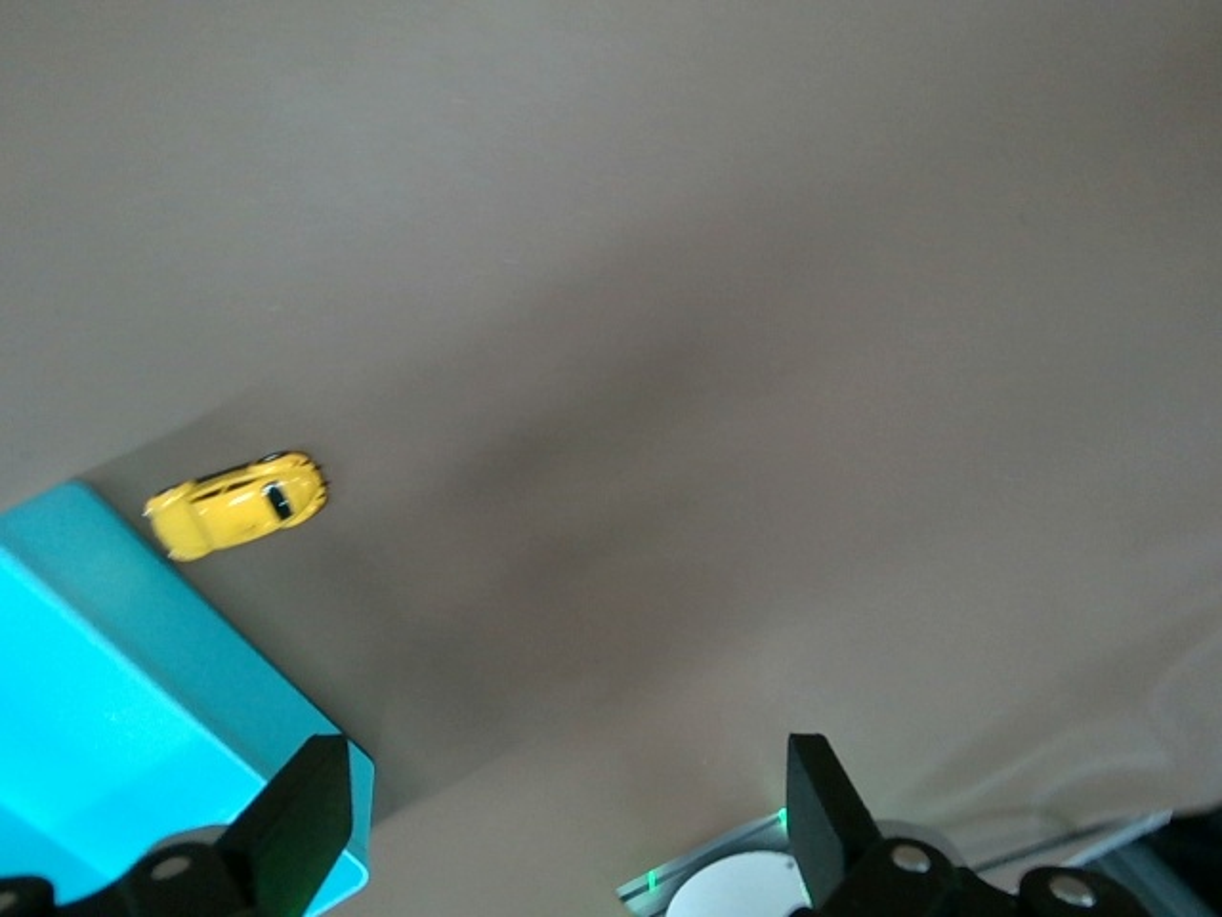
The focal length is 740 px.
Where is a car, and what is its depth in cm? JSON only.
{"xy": [239, 503], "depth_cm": 45.8}
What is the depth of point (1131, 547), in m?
0.615
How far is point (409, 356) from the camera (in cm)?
47.0
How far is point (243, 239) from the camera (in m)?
0.431
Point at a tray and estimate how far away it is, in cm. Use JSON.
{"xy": [115, 688], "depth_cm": 52.1}
